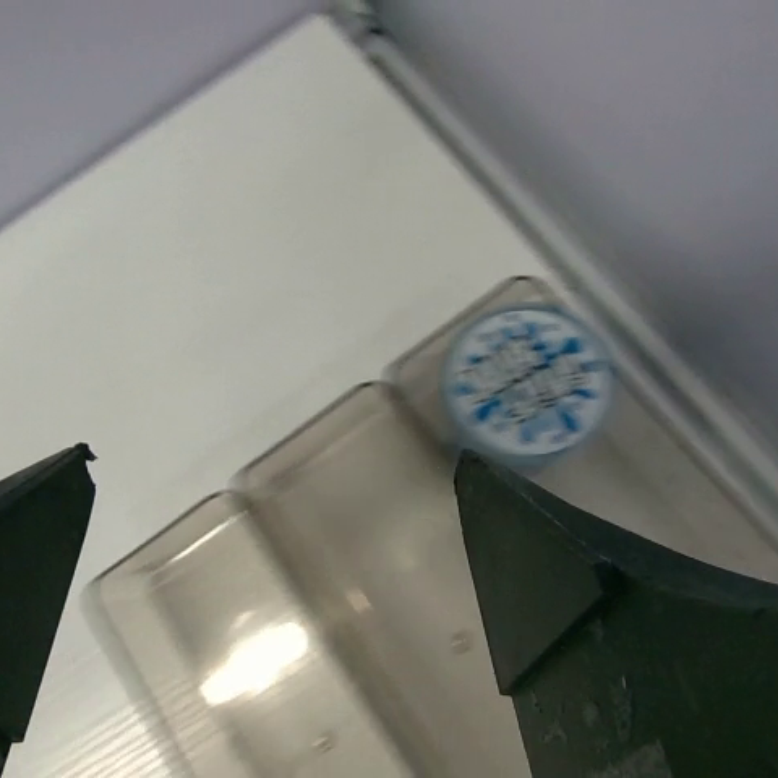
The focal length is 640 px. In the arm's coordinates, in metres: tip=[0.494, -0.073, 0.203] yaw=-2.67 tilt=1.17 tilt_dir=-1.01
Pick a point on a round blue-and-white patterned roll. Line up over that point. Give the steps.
Round blue-and-white patterned roll: pixel (529, 373)
Where the gripper would land: (364, 522)
Error right in the picture: about 0.074 m
Error up in the picture: about 0.051 m
Picture right, in the arm's axes = (cos(yaw), sin(yaw)) = (cos(-2.67), sin(-2.67)) = (-0.891, -0.454)
Picture up, in the arm's axes = (-sin(yaw), cos(yaw)) = (0.454, -0.891)
Move = error right * picture right + error up * picture up = 0.074 * (-0.891, -0.454) + 0.051 * (0.454, -0.891) = (-0.043, -0.079) m
Target = tip + move = (0.494, -0.073) + (-0.043, -0.079) = (0.451, -0.152) m
Length of the move = sqrt((-0.043)^2 + (-0.079)^2) = 0.090 m
Lined up before moving (within 0.02 m)? 0.090 >= 0.02, so no
